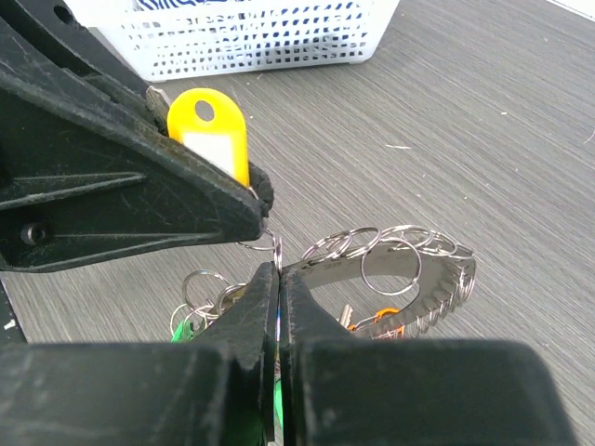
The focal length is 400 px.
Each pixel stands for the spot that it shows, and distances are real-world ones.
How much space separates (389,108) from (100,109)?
37.8cm

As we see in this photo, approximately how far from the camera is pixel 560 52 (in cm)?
47.3

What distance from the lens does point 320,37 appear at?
0.42m

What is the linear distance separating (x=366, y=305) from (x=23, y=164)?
25.4 centimetres

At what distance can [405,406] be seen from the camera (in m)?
0.03

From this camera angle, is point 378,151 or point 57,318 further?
point 378,151

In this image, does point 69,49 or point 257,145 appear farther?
point 257,145

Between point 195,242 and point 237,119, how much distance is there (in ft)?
0.13

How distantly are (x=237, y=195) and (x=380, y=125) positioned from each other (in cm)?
34.1

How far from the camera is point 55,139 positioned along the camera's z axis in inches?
4.25

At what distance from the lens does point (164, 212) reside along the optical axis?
0.12 m

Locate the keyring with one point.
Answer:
(424, 269)

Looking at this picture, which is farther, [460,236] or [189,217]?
[460,236]

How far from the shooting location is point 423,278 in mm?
172

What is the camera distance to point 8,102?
0.334 ft

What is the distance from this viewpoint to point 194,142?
4.39 inches

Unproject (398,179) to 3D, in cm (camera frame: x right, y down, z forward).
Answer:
(9.6, -4.1, 38.6)

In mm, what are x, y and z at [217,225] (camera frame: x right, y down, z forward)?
(-24, 1, 119)
